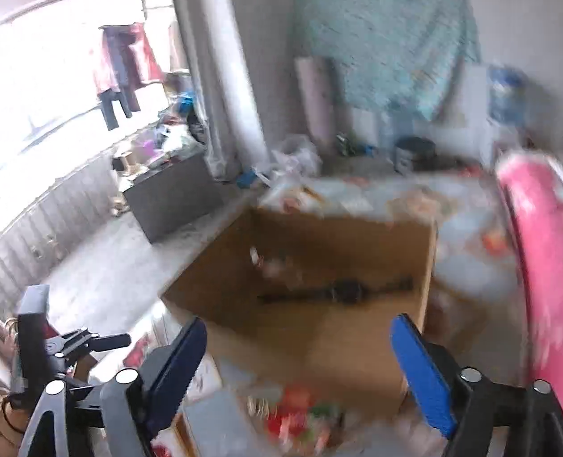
i need the depth for the surface at column 413, row 72
Use m. Return JSON.
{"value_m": 1.51}

Estimate how far from the lens the surface at column 460, row 166 is. Use m. Return JSON.
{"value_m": 1.67}

What's the z-distance of the dark wristwatch at column 338, row 291 from the camera in m? Return JSON.
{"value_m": 0.37}

Please determine how far apart the surface at column 414, row 112 and the dark wristwatch at column 338, row 291 are. Use m. Return JSON.
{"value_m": 1.82}

